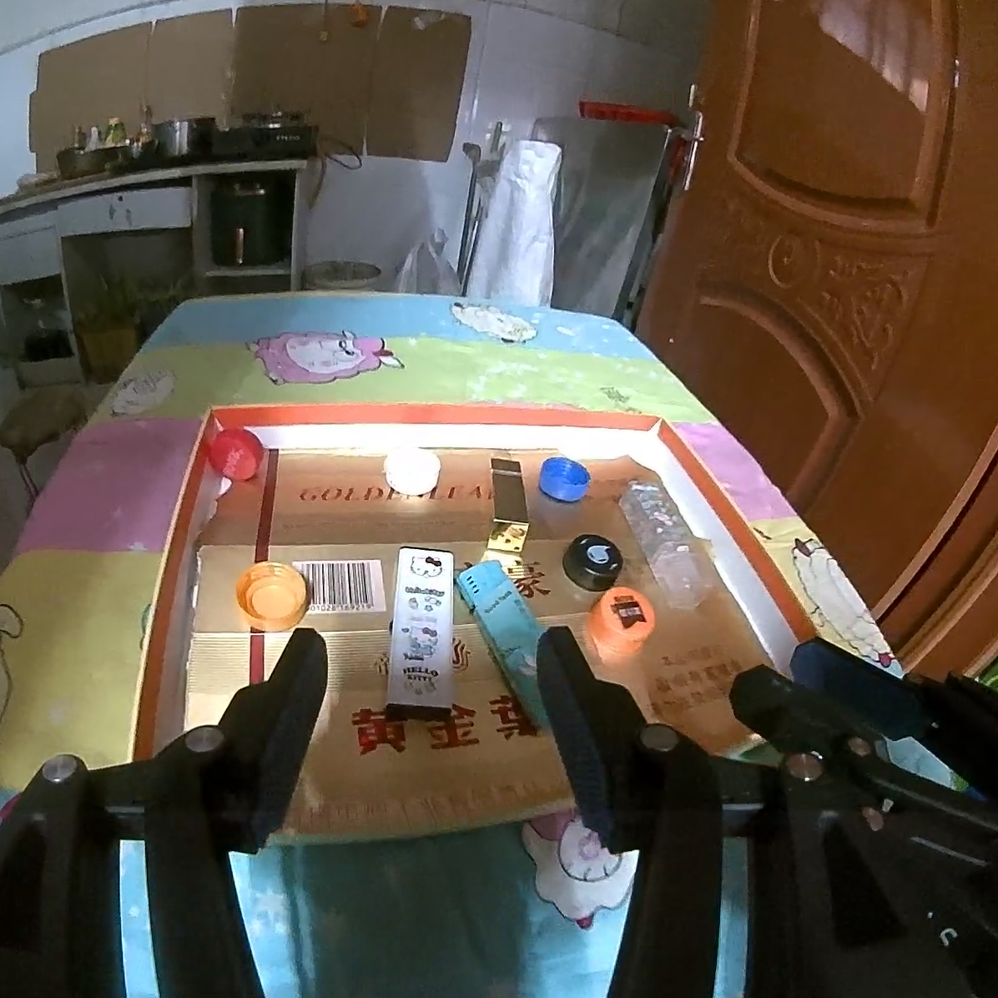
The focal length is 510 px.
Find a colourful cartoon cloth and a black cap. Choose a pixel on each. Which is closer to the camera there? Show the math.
Colourful cartoon cloth: pixel (513, 911), depth ≈ 13.3 cm
Black cap: pixel (592, 562), depth ≈ 24.1 cm
Compare the depths: 13.3 < 24.1
Answer: colourful cartoon cloth
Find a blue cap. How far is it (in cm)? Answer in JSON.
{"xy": [564, 478], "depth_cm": 29.6}
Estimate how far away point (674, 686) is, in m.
0.208
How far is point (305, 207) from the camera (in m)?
1.407
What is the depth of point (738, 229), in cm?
68.0
